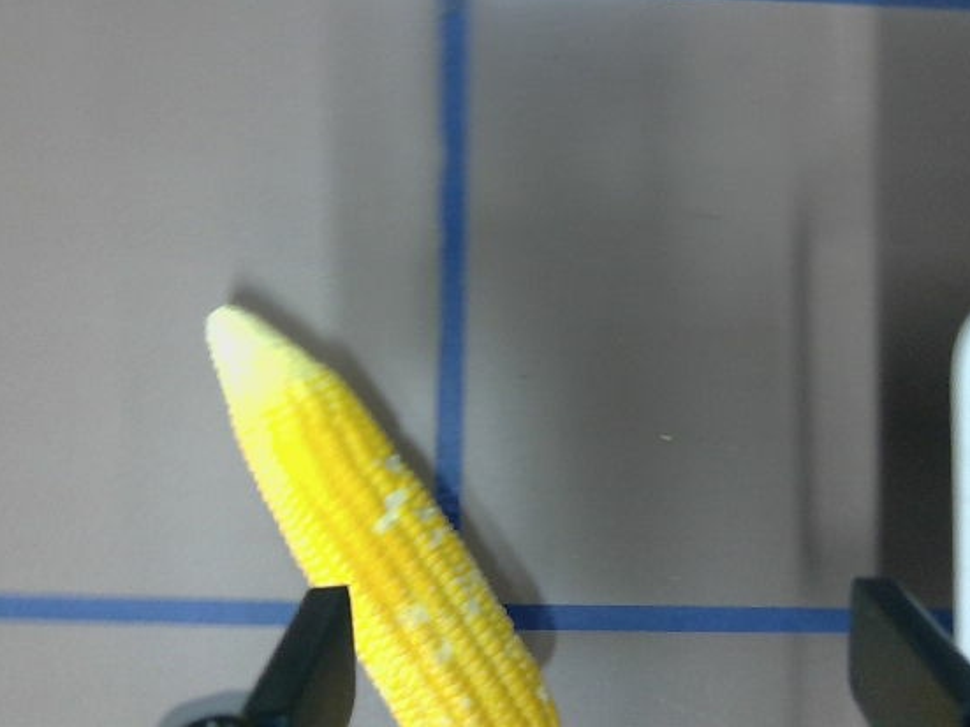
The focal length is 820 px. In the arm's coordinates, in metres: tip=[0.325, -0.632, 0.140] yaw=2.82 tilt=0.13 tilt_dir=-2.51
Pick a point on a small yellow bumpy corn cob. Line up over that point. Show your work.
Small yellow bumpy corn cob: pixel (379, 534)
Going straight down, the gripper lands at: (537, 458)
Error right in the image ~ -0.057 m
Error up in the image ~ -0.021 m
Image right, in the arm's axes = (cos(yaw), sin(yaw)) = (cos(2.82), sin(2.82)) = (-0.949, 0.316)
Image up, in the arm's axes = (-sin(yaw), cos(yaw)) = (-0.316, -0.949)
Move = error right * image right + error up * image up = -0.057 * (-0.949, 0.316) + (-0.021) * (-0.316, -0.949) = (0.061, 0.002) m
Goal = tip + move = (0.325, -0.632) + (0.061, 0.002) = (0.386, -0.630) m
Distance to move = sqrt(0.061**2 + 0.002**2) = 0.061 m
Lined up already (within 0.02 m)? 0.061 >= 0.02, so no
